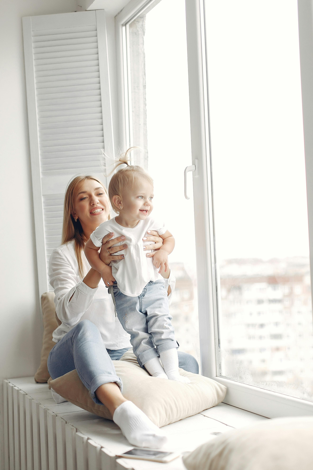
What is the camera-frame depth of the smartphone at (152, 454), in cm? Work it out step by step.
Opposite edges: (118, 456), (179, 454)
Physical span across the line of sight ≈ 14.8 cm
Span in the image = √((179 − 118)² + (456 − 454)²) = 61 px
Focal length ≈ 410 px
Depth = focal length × physical span ÷ span in the image = 410 × 14.8 ÷ 61 = 99.5 cm
